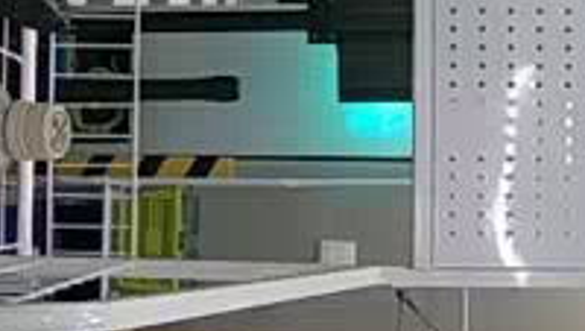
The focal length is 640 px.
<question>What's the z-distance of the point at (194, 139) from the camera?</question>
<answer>approximately 2305 mm</answer>
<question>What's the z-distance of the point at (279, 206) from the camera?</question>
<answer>approximately 2206 mm</answer>
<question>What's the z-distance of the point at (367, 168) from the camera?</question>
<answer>approximately 2247 mm</answer>
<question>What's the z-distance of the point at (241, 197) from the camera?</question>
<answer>approximately 2220 mm</answer>
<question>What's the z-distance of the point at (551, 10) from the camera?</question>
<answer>approximately 548 mm</answer>
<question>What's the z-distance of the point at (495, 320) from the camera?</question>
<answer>approximately 2113 mm</answer>
